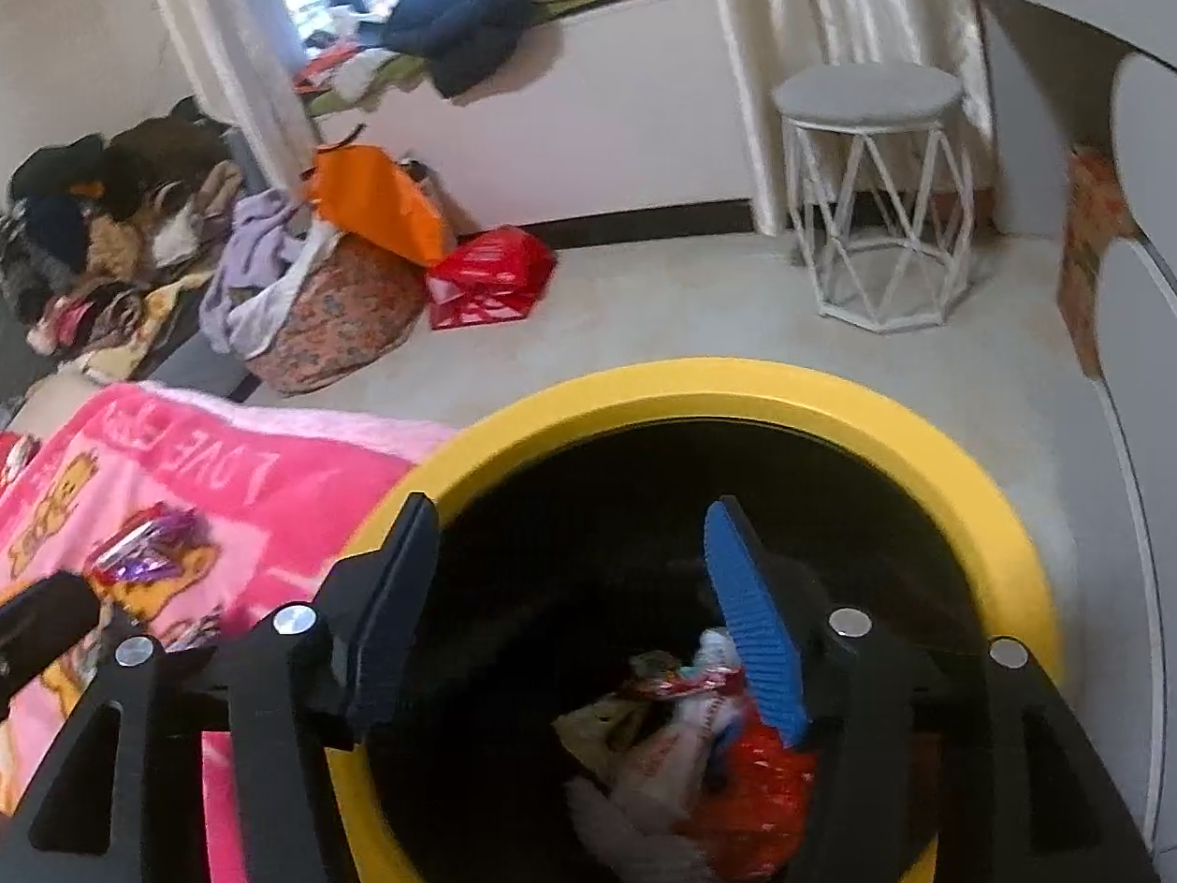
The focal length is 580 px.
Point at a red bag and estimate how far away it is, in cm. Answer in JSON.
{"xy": [495, 276], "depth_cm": 148.0}
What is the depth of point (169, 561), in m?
0.319
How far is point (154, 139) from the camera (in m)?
1.449
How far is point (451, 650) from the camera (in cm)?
25.1
